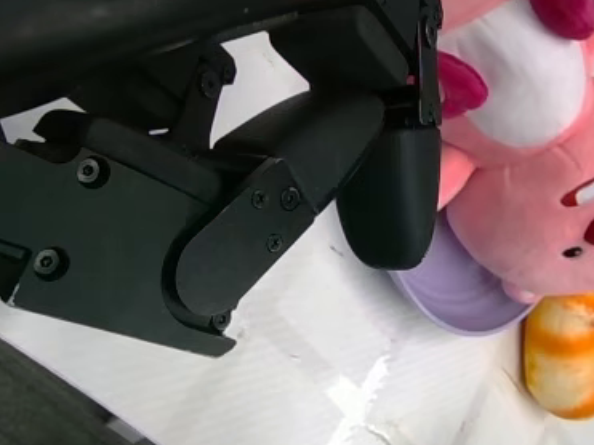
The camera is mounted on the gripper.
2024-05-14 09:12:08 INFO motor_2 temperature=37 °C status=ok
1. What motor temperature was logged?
37 °C
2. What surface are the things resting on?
They are on a white, slightly scuffed surface.
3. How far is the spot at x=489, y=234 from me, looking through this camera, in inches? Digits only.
12.3
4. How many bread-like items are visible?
There is one bread-like item visible.
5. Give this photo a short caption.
Black gripper beside a pink plush toy
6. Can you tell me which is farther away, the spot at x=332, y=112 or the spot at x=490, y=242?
spot at x=490, y=242
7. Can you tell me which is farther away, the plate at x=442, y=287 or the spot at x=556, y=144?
plate at x=442, y=287
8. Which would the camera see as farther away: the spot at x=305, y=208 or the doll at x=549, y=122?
doll at x=549, y=122
